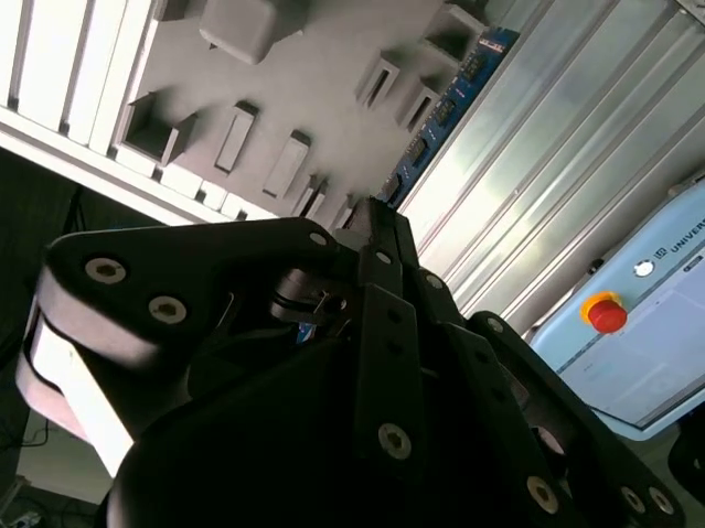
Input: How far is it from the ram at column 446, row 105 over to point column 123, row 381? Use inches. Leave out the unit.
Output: 5.7
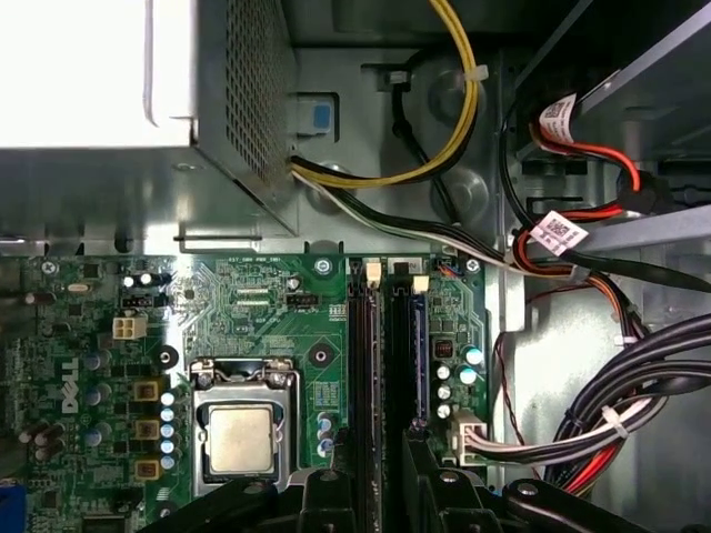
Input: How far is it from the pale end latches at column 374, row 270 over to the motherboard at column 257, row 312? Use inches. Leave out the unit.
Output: 2.4
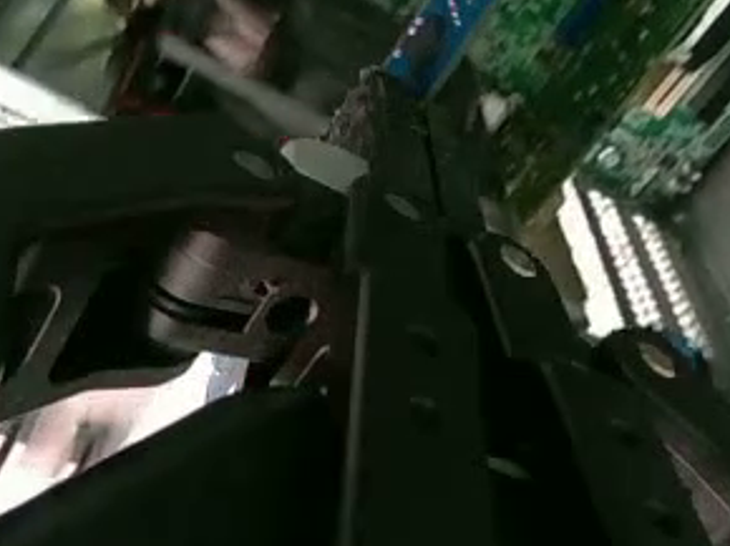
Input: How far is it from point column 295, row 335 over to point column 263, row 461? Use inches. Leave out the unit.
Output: 1.3
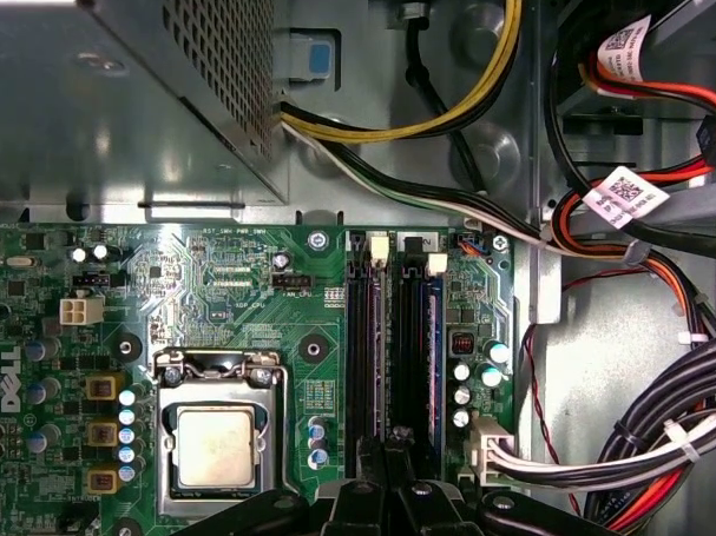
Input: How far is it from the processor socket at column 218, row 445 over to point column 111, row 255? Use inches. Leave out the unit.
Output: 3.4
